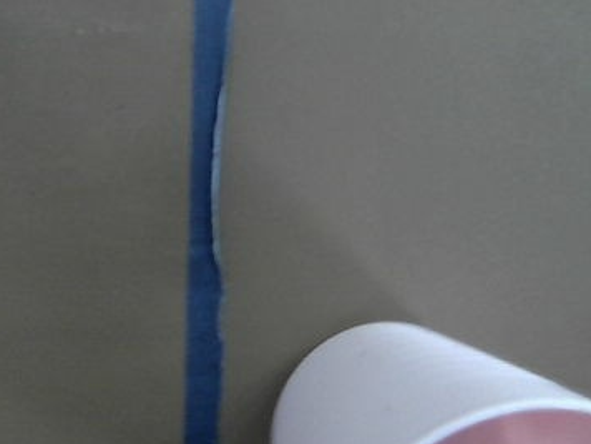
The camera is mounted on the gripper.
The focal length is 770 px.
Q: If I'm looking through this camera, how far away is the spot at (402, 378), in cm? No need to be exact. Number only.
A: 18
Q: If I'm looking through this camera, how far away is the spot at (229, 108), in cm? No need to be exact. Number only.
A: 20
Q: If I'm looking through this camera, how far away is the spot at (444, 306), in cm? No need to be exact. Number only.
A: 22
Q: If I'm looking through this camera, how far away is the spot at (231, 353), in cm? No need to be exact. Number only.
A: 21
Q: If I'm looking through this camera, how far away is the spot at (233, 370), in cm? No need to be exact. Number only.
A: 21
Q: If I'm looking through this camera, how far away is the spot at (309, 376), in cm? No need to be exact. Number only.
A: 20
